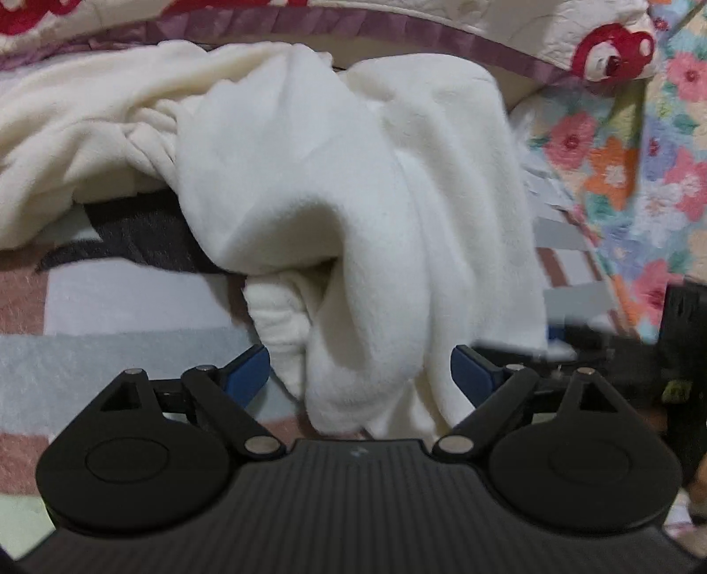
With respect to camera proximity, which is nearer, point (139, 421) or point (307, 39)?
point (139, 421)

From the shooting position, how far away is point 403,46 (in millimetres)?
411

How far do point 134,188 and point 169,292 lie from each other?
0.299 feet

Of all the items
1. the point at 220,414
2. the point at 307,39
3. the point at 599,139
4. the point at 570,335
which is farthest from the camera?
the point at 599,139

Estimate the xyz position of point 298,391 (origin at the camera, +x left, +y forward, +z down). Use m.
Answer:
(0.037, 0.193, 0.073)

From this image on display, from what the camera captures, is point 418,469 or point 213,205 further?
point 213,205

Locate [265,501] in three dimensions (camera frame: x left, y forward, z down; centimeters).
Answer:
(1.6, 4.5, 3.9)

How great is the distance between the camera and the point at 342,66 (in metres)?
0.431

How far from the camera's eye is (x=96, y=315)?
6.42 inches

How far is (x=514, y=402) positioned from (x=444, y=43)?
1.719 feet

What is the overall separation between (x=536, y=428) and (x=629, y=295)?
2.412 feet

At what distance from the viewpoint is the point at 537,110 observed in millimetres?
556

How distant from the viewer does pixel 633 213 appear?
1.847 feet

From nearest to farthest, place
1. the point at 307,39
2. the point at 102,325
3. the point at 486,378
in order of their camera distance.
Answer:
the point at 486,378 → the point at 102,325 → the point at 307,39

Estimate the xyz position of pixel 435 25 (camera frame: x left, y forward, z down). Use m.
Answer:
(-0.114, 0.385, -0.371)

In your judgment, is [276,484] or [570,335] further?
[570,335]

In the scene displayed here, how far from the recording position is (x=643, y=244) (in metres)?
0.553

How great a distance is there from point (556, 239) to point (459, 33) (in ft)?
1.294

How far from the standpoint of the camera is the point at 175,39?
305 millimetres

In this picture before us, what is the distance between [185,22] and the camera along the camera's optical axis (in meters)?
0.291

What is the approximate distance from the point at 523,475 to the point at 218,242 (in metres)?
0.169

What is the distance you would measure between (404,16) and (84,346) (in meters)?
0.525

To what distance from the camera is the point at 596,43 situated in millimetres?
382
